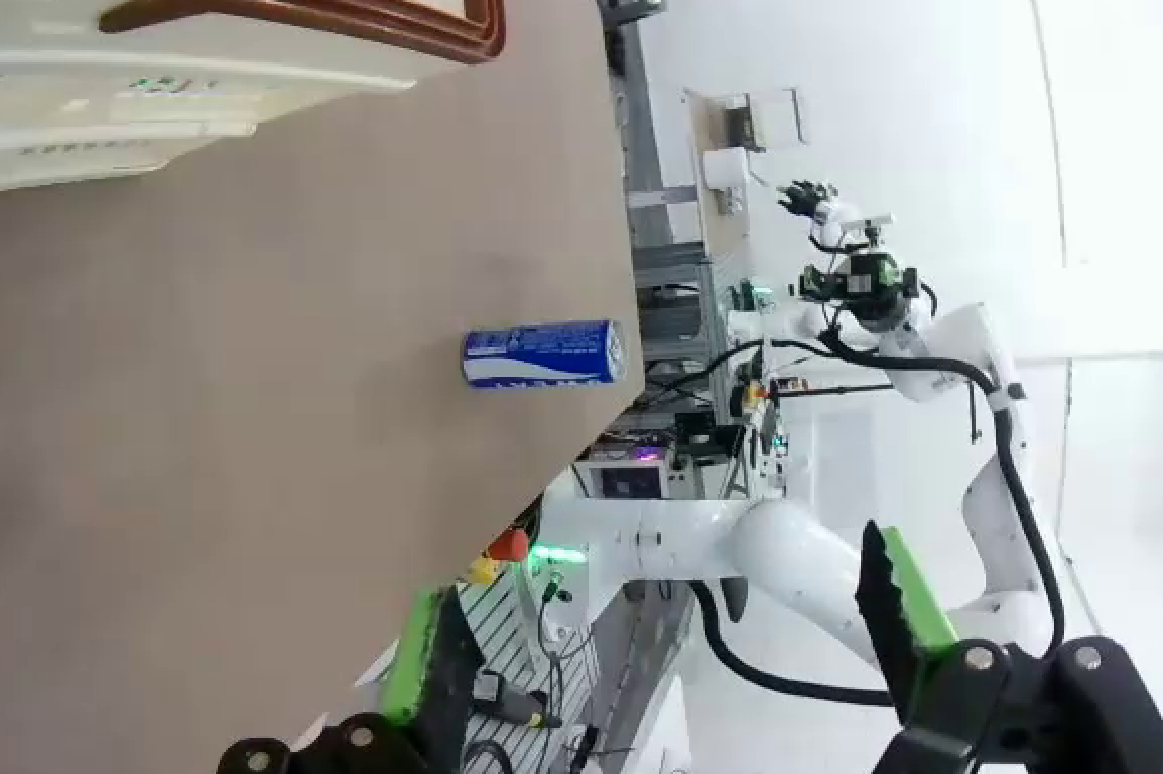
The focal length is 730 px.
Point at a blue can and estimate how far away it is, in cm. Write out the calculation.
Location: (579, 351)
Edge pixels: (462, 359), (623, 350)
Size in the image = √((623 − 462)² + (359 − 350)²) = 161 px
Real size ≈ 13.7 cm
Depth = focal length × real size ÷ size in the image = 730 × 13.7 ÷ 161 = 62.1 cm
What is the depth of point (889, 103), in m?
3.83
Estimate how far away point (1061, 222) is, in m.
3.64
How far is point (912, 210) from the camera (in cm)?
401.7
